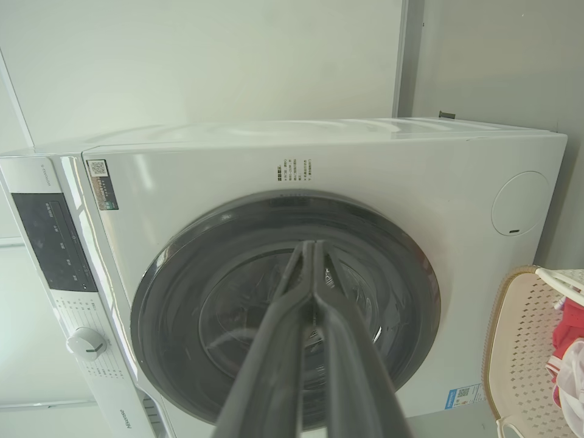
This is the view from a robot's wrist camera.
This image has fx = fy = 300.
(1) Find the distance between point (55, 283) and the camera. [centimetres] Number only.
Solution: 55.1
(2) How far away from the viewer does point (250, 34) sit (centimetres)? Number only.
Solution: 93.6
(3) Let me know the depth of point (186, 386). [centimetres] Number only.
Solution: 51.9
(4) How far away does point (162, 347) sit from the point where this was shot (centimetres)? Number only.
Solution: 48.9
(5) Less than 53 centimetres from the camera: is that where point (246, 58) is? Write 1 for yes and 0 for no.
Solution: 0
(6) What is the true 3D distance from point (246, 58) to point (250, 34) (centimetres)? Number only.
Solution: 6.4
